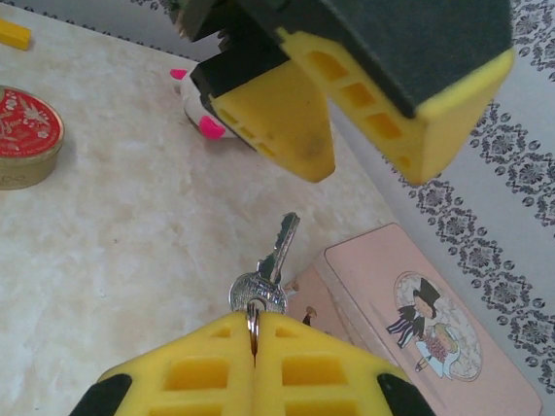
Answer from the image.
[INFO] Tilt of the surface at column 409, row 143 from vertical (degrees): 43°
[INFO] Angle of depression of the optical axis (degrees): 36°
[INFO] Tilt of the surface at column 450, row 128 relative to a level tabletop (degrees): 79°
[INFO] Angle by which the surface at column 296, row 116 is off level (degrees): 45°
